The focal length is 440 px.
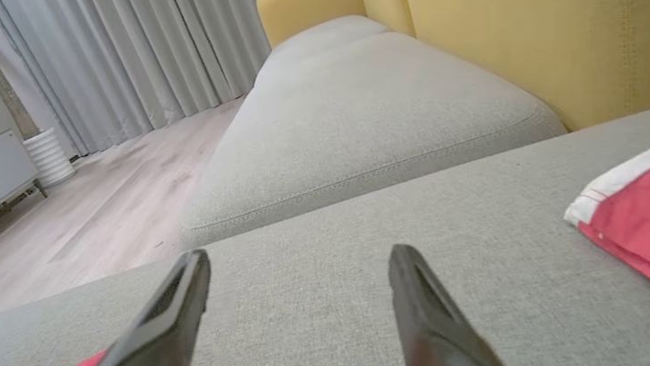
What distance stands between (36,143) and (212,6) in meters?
1.625

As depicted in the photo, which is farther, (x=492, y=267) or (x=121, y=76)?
(x=121, y=76)

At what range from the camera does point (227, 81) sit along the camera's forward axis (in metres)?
3.658

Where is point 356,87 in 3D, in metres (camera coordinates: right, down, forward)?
(0.059, -0.177, 0.864)

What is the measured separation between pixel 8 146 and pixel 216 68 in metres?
1.622

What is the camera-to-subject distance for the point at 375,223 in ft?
1.191

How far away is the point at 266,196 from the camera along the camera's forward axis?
0.605 metres

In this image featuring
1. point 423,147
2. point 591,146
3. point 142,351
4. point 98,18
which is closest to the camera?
point 142,351

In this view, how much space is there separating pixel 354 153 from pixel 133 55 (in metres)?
3.461

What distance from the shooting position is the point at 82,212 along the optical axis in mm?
2171

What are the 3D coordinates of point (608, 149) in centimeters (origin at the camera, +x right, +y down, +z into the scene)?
(21.9, -2.5, 36.2)

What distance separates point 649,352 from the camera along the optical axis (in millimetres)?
184

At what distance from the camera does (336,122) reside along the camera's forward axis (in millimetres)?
706

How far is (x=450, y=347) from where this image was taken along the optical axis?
0.079 meters

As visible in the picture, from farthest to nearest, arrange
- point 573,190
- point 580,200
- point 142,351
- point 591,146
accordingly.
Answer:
1. point 591,146
2. point 573,190
3. point 580,200
4. point 142,351

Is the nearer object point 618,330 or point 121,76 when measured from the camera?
point 618,330

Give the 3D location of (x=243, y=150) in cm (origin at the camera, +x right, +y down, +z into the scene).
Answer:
(-14.0, -5.6, 76.3)

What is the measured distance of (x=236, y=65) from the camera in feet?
11.865

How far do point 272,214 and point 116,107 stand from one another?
3.567 meters

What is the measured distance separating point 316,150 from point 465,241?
37.7cm

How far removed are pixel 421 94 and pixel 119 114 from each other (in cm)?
355.1

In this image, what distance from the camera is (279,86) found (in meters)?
1.169

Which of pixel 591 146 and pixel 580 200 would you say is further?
pixel 591 146
